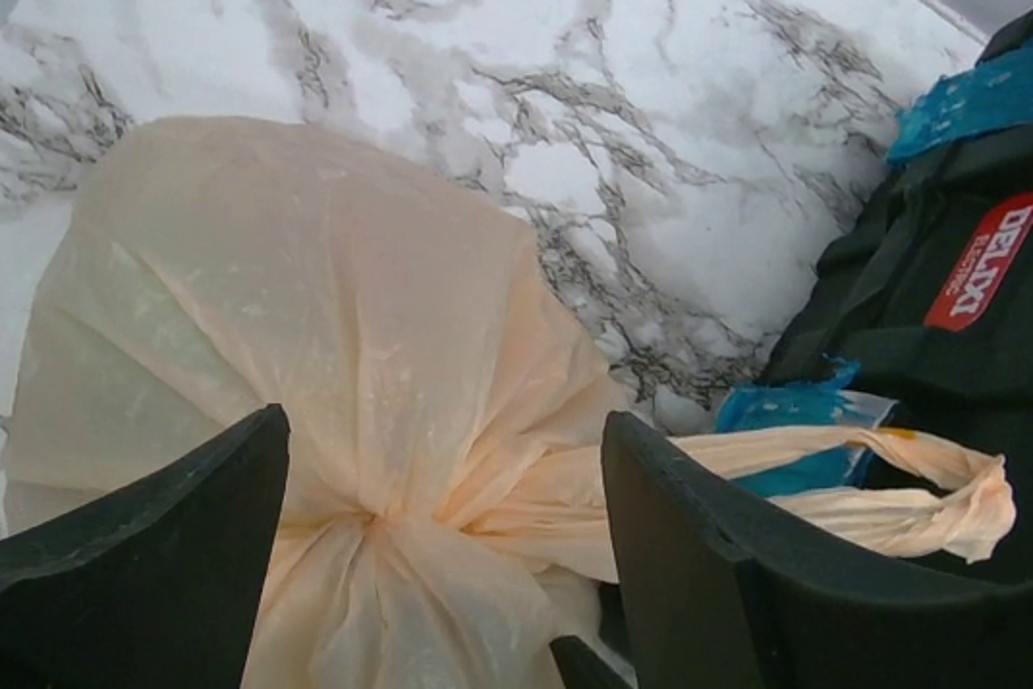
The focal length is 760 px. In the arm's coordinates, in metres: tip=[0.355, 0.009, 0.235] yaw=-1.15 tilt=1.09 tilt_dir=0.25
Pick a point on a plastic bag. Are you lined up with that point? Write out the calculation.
Plastic bag: pixel (246, 263)
Going straight down, the gripper lands at: (379, 445)
Error right in the image ~ -0.039 m
Error up in the image ~ 0.052 m
Image right, in the arm's axes = (cos(yaw), sin(yaw)) = (cos(-1.15), sin(-1.15)) = (0.408, -0.913)
Image up, in the arm's axes = (-sin(yaw), cos(yaw)) = (0.913, 0.408)
Move = error right * image right + error up * image up = -0.039 * (0.408, -0.913) + 0.052 * (0.913, 0.408) = (0.032, 0.057) m
Target = tip + move = (0.355, 0.009) + (0.032, 0.057) = (0.387, 0.066) m
Distance to move = sqrt(0.032**2 + 0.057**2) = 0.065 m
Lined up (within 0.02 m)? 0.065 >= 0.02, so no
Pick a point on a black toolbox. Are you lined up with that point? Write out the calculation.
Black toolbox: pixel (954, 292)
Going straight down, the gripper lands at: (379, 445)
Error right in the image ~ 0.234 m
Error up in the image ~ 0.062 m
Image right, in the arm's axes = (cos(yaw), sin(yaw)) = (cos(-1.15), sin(-1.15)) = (0.408, -0.913)
Image up, in the arm's axes = (-sin(yaw), cos(yaw)) = (0.913, 0.408)
Move = error right * image right + error up * image up = 0.234 * (0.408, -0.913) + 0.062 * (0.913, 0.408) = (0.152, -0.188) m
Target = tip + move = (0.355, 0.009) + (0.152, -0.188) = (0.507, -0.179) m
Distance to move = sqrt(0.152**2 + (-0.188)**2) = 0.242 m
Lined up (within 0.02 m)? 0.242 >= 0.02, so no
